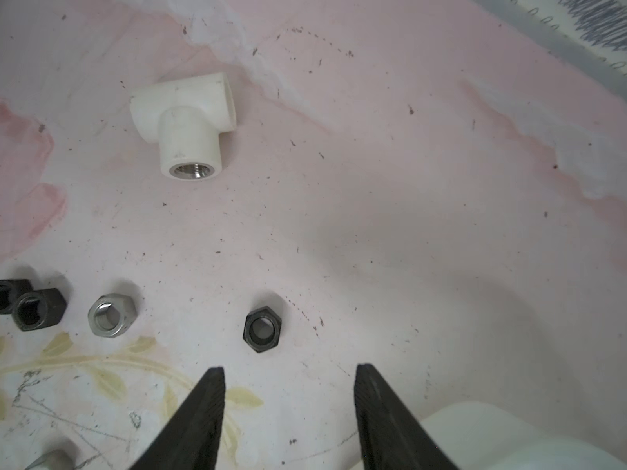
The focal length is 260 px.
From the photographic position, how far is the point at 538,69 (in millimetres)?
236

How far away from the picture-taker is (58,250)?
0.17 meters

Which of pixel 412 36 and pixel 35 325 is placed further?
pixel 412 36

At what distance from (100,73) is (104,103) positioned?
2.6 cm

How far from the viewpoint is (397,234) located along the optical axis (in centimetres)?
20.4

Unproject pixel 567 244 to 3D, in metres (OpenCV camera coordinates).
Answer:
(0.188, 0.006, 0.218)

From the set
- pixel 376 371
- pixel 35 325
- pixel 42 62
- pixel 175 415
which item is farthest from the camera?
pixel 42 62

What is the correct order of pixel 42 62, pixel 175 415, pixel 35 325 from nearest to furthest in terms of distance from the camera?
pixel 175 415 < pixel 35 325 < pixel 42 62

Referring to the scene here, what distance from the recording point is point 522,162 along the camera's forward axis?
22.3 cm

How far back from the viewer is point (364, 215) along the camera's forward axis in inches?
7.99

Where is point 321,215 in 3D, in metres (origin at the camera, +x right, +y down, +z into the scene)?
(0.005, -0.014, 0.199)

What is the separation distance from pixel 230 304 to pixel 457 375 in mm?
164

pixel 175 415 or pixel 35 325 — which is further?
pixel 35 325

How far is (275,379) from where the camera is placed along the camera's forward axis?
181 mm

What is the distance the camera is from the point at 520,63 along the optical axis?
0.23 metres

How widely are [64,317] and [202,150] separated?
0.484 feet

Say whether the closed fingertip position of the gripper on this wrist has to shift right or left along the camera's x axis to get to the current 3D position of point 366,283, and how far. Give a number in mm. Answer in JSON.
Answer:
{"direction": "right", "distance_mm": 46}

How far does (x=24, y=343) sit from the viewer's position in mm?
164

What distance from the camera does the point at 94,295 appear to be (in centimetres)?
17.3

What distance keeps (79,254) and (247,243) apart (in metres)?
0.12

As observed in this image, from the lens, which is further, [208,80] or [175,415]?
[208,80]

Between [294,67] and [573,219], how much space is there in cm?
24.1

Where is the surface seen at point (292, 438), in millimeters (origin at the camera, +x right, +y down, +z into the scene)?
(-15, 127, 178)

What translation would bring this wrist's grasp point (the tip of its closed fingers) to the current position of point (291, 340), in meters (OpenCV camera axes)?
(-0.007, 0.020, 0.090)

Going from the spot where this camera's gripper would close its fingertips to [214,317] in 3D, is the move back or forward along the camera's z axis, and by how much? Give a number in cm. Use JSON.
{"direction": "forward", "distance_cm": 8.6}

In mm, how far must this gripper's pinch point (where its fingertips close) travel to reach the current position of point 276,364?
95

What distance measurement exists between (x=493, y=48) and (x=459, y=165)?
0.10 meters
